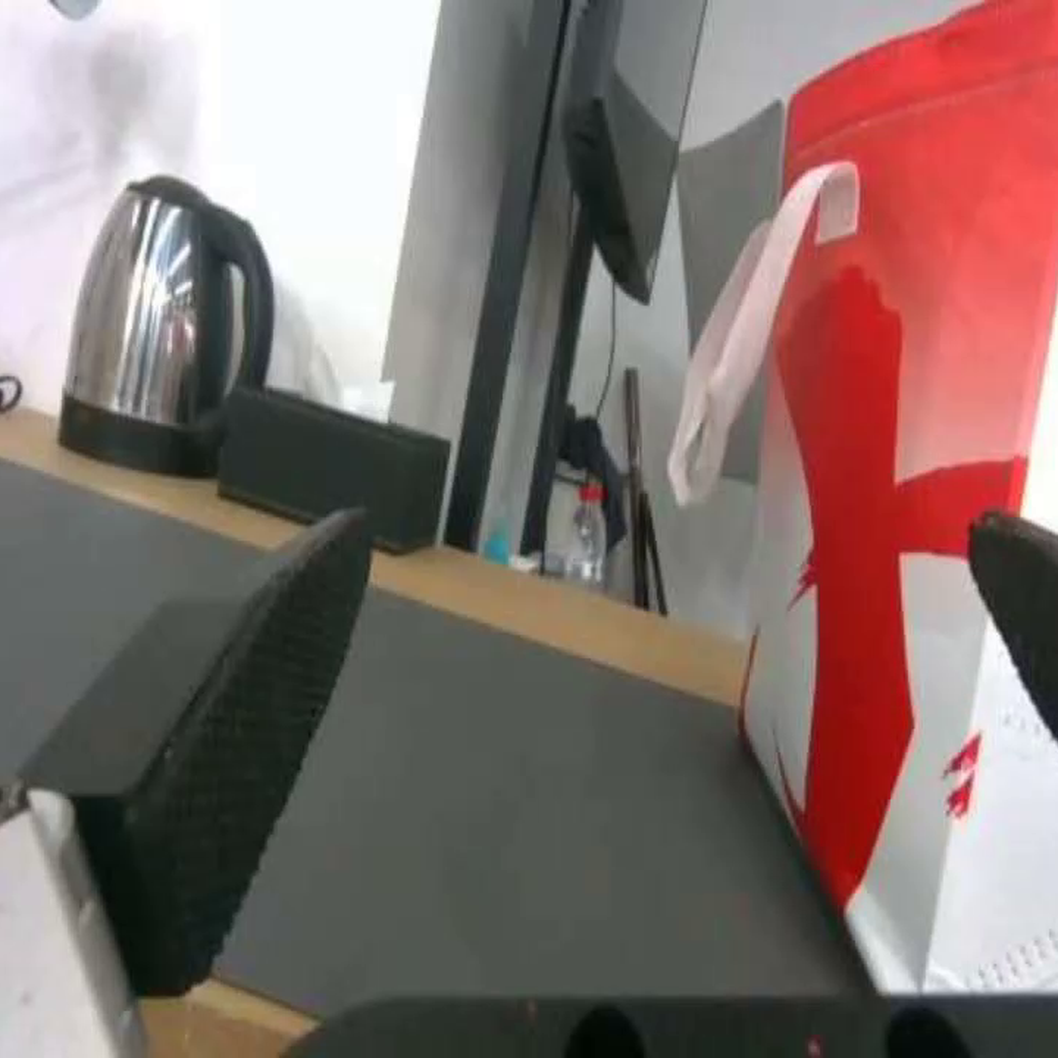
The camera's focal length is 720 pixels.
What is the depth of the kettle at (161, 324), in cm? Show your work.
Real span ≈ 20.4 cm
Edges: (76, 307), (271, 346)
Span in pixels = √((271 − 76)² + (346 − 307)²) = 199 px
Distance from the camera = focal length × real span / span in pixels = 720 × 20.4 / 199 = 73.8 cm
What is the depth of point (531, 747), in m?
0.44
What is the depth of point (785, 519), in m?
0.40
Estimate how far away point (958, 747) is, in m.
0.29
